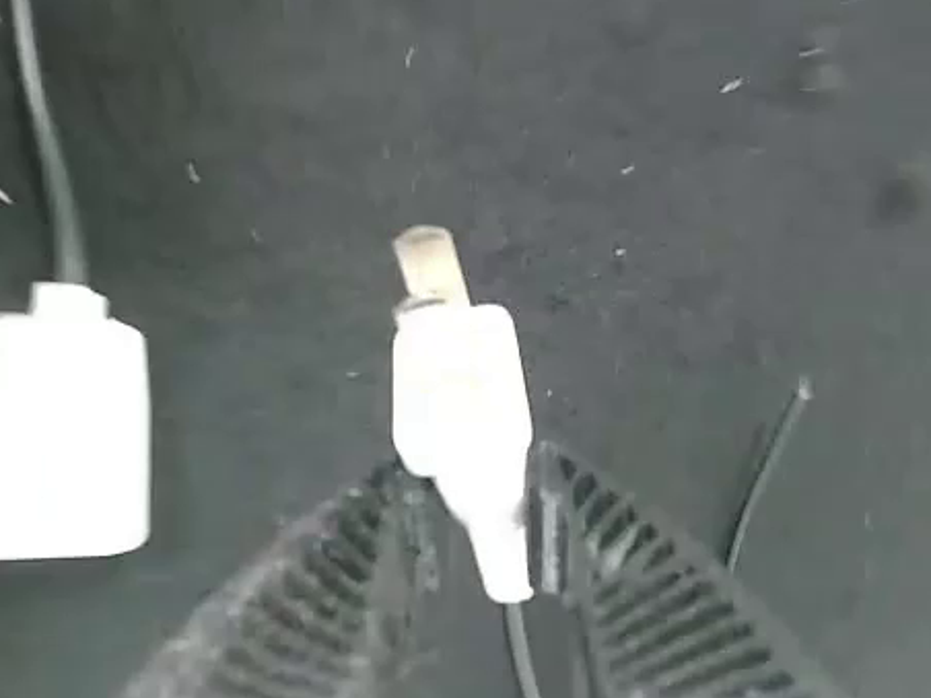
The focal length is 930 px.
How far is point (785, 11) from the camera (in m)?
0.28
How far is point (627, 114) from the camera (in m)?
0.26
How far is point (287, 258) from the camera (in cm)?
22.6
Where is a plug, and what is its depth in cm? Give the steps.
Pixel: (58, 398)
Endpoints: (56, 283), (56, 556)
Apparent size = 556 - 283 = 273 px
Real size ~ 5.7 cm
Distance = focal length * real size / apparent size = 930 * 5.7 / 273 = 19.4 cm
